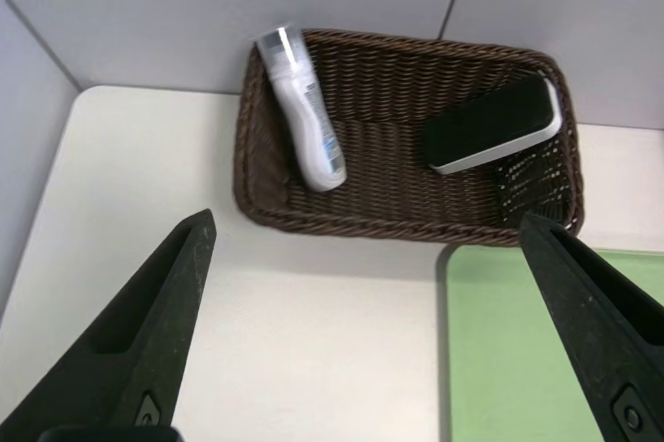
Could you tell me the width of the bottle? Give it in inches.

~1.4 inches

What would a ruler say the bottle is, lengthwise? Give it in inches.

~5.9 inches

